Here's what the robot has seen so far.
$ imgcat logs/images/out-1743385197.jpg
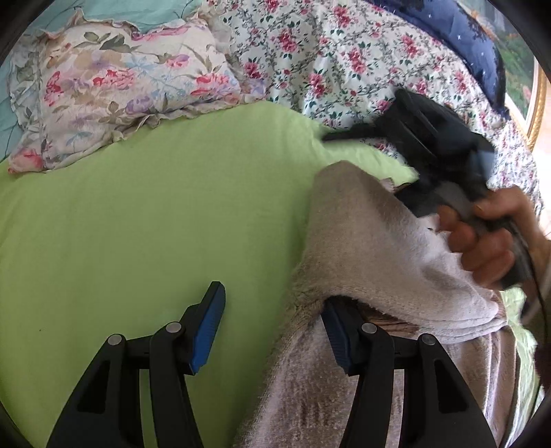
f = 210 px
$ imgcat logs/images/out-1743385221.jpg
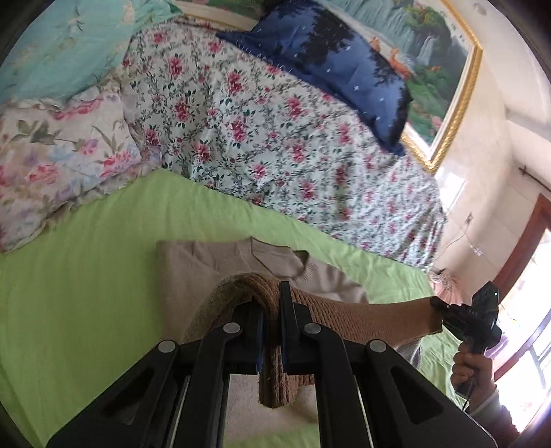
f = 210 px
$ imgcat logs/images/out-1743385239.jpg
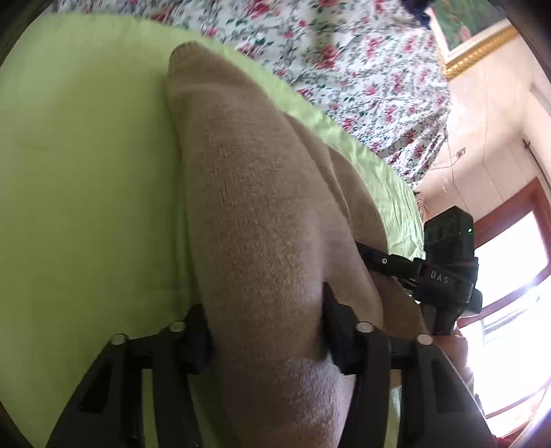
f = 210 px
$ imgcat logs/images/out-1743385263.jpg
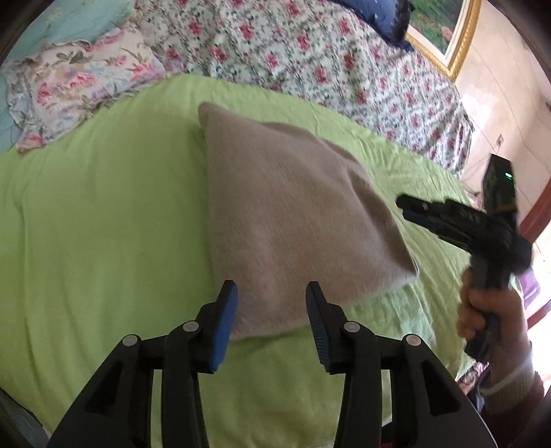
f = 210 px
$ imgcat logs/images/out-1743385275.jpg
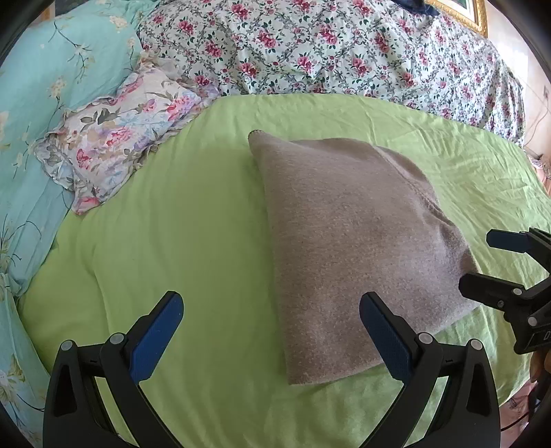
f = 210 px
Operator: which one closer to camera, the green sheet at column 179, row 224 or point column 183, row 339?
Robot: Point column 183, row 339
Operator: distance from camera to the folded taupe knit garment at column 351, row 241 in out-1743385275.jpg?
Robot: 176 mm
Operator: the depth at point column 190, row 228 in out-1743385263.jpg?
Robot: 192 mm
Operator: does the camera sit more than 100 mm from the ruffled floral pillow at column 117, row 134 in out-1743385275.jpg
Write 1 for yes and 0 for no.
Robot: 1
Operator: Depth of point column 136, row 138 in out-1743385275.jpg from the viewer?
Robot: 350 mm
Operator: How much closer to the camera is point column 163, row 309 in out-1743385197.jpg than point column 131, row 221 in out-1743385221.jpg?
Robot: 206 mm
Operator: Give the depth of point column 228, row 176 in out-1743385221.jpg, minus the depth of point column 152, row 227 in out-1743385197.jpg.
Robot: 367 mm
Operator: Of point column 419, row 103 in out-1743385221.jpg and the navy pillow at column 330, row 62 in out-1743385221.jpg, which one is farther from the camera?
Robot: Point column 419, row 103 in out-1743385221.jpg
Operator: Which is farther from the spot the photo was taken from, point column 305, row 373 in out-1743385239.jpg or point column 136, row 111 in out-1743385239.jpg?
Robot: Point column 136, row 111 in out-1743385239.jpg
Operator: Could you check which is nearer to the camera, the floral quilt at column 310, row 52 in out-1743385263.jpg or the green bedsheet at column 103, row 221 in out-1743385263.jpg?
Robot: The green bedsheet
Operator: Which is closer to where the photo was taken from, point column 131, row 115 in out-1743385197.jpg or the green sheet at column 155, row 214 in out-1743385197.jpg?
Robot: The green sheet at column 155, row 214 in out-1743385197.jpg
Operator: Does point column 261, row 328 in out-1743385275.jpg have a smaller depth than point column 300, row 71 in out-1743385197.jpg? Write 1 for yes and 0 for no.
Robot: 1
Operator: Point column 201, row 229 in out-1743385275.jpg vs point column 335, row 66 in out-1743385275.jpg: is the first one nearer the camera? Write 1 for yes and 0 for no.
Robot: 1
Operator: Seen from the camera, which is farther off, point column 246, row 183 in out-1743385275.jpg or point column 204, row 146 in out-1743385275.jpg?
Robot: Point column 204, row 146 in out-1743385275.jpg
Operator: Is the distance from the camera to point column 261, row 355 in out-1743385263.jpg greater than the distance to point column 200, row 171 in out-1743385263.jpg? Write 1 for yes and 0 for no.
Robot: 0
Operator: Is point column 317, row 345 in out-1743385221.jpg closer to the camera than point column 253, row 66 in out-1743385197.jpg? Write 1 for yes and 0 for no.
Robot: 1
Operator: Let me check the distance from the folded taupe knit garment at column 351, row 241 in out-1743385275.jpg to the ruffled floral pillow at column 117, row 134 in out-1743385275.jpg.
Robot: 456 mm
